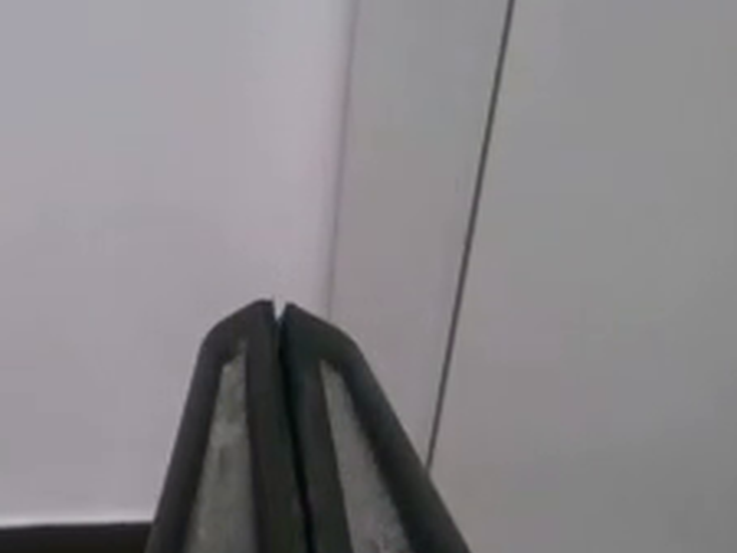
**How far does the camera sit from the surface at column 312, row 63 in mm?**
688 mm

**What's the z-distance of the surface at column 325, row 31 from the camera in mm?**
680 mm

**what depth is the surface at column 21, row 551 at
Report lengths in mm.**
834 mm

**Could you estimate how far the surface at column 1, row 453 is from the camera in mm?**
793 mm

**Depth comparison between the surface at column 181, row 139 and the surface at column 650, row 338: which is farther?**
The surface at column 181, row 139

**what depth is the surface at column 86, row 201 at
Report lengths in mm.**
702 mm

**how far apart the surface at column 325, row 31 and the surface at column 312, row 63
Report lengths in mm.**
21 mm

